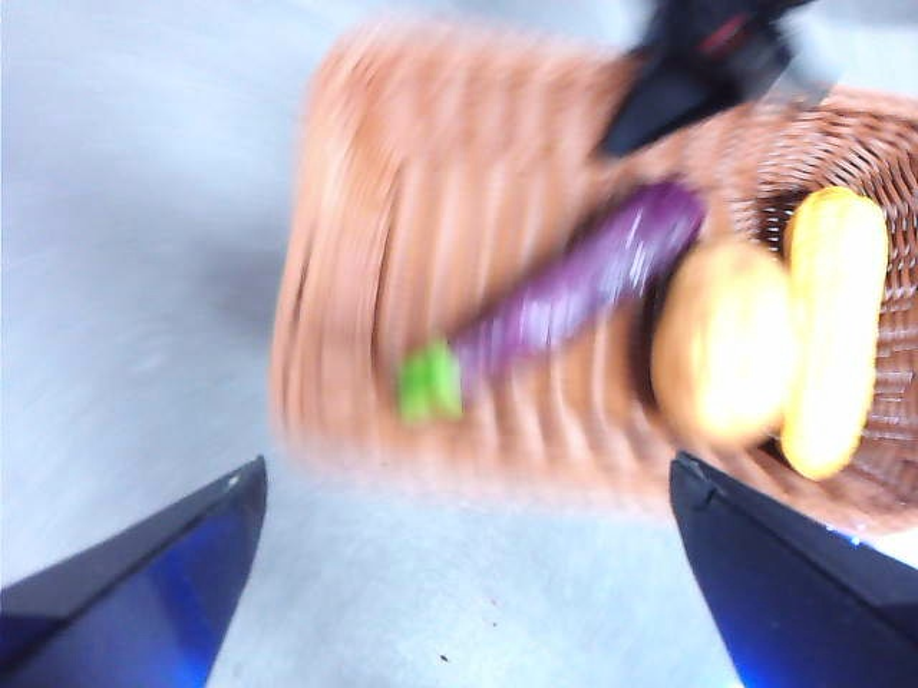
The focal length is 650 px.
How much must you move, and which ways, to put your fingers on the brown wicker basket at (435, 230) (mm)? left: 18 millimeters, up: 8 millimeters and forward: 231 millimeters
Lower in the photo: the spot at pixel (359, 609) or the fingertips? the spot at pixel (359, 609)
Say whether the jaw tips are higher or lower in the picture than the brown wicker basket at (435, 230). lower
